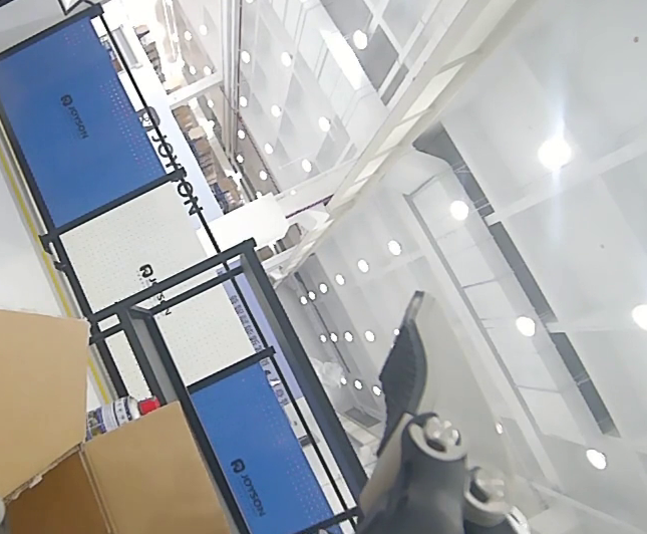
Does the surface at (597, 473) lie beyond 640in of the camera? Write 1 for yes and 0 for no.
0
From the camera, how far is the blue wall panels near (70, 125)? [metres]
Roughly 3.240m.
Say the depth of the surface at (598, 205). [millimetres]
Roughly 5782mm.
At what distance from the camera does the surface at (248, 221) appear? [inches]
Roughly 268.9in.
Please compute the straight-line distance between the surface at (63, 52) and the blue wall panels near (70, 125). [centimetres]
Roughly 63.5cm.
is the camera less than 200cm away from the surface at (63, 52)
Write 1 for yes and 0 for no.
0
